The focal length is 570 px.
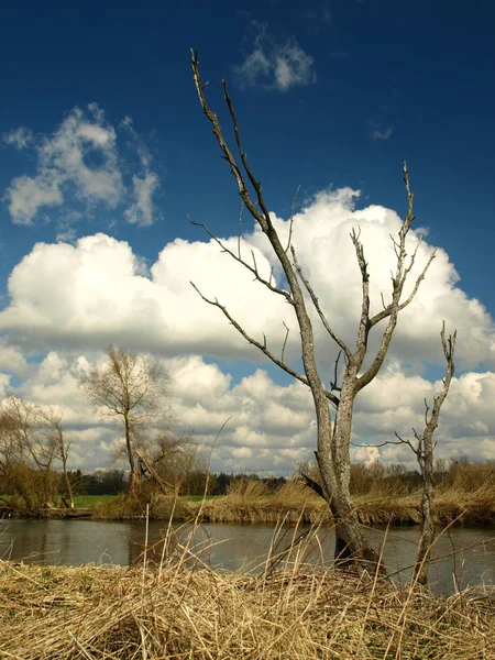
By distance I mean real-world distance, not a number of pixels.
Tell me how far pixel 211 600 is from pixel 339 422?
2110 millimetres

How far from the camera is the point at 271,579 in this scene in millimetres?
2727

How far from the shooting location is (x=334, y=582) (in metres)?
2.74

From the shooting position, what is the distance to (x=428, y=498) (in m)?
5.03

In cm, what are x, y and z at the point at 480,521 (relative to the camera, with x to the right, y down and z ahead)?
(791, 653, 1941)

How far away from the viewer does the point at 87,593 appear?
3.40 meters

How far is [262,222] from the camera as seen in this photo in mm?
4449

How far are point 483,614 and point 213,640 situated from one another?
1.72 meters

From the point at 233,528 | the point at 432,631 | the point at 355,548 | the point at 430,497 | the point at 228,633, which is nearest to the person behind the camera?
the point at 228,633

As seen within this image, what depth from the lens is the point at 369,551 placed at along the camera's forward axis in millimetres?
3844

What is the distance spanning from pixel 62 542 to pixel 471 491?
13.7m

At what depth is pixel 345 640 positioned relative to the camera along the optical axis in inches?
87.8

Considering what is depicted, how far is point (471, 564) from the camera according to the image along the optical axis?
1038 centimetres

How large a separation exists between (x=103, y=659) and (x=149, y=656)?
0.19m

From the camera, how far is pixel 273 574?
110 inches

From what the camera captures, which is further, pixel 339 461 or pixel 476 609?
pixel 339 461

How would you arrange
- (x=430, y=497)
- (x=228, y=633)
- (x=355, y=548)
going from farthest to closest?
(x=430, y=497) → (x=355, y=548) → (x=228, y=633)

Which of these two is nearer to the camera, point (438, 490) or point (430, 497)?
point (430, 497)

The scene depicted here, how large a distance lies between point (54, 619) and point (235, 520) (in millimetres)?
19038

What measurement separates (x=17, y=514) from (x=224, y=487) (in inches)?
367

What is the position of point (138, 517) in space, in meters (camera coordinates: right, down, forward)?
(-4.28, 7.34, 22.31)

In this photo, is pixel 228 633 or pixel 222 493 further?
pixel 222 493

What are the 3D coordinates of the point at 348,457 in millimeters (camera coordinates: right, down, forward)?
(728, 919, 4125)
